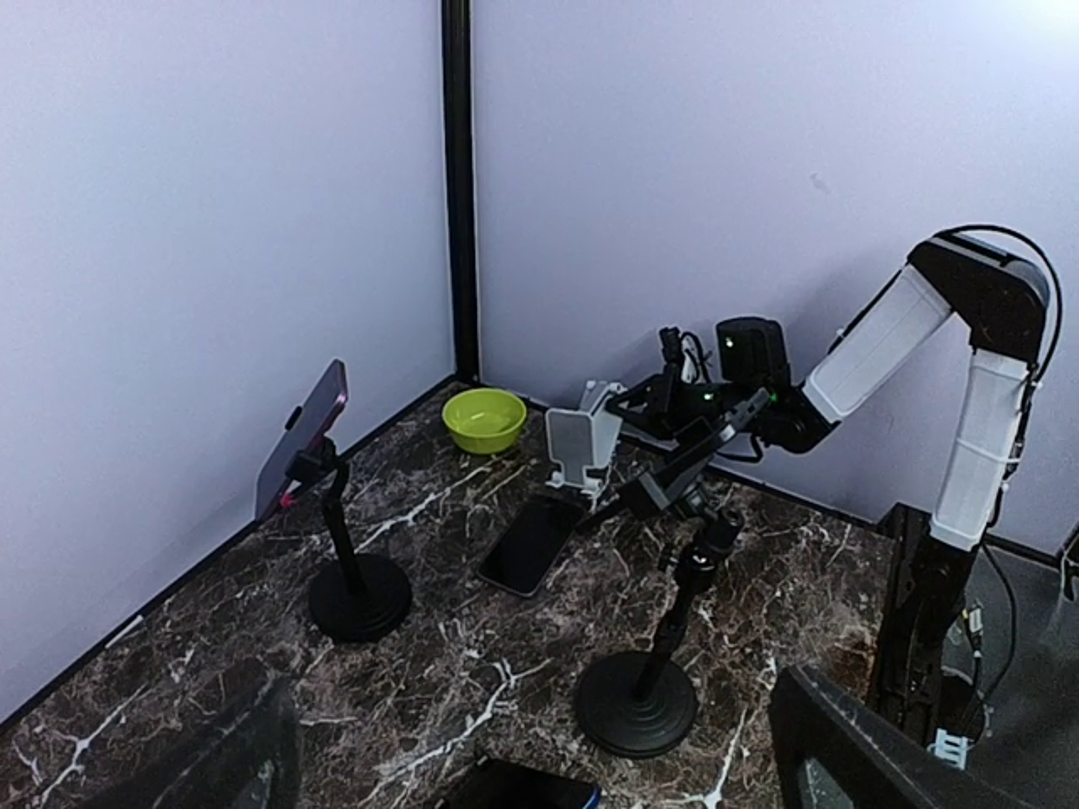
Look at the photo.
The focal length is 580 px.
Thinking about the phone stand seen at (361, 594), would the green bowl seen at (484, 417) need to go farther away from the camera or closer to the camera to end up in the same spot?
Answer:
closer
Answer right or left: where is the black pole stand seen at (634, 703) relative to the phone stand seen at (361, 594) in the photo?
Answer:
right
is the green bowl seen at (484, 417) too wide for a gripper opening of 27 centimetres?
Answer:
no
To reach the green bowl seen at (484, 417), which vertical direction in the picture must the phone stand seen at (361, 594) travel?
Answer:
up
